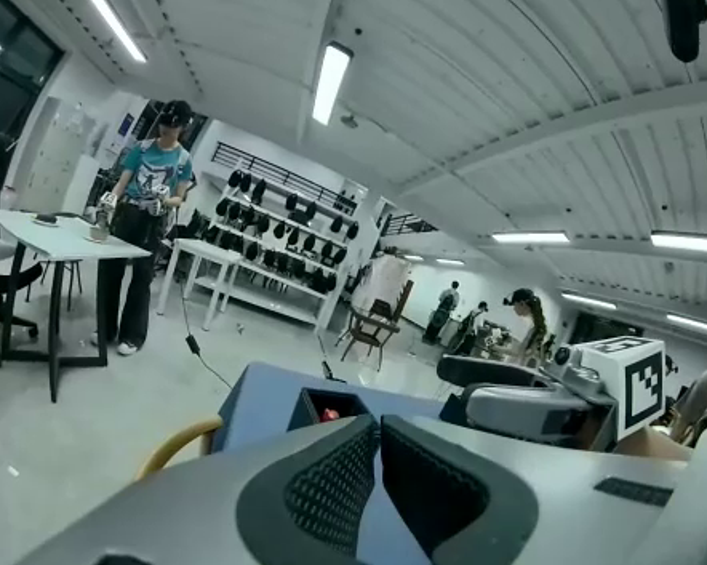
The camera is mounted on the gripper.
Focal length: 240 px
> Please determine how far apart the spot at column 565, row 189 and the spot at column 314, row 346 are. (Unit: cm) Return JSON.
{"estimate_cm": 347.8}
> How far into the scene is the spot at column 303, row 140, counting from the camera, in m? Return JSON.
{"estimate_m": 3.652}
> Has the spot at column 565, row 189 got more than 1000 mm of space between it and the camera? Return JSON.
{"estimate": true}
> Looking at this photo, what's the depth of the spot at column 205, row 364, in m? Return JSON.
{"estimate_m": 1.672}
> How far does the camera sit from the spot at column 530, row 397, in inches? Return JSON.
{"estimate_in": 5.0}
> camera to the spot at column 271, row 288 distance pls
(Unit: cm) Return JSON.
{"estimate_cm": 394.2}
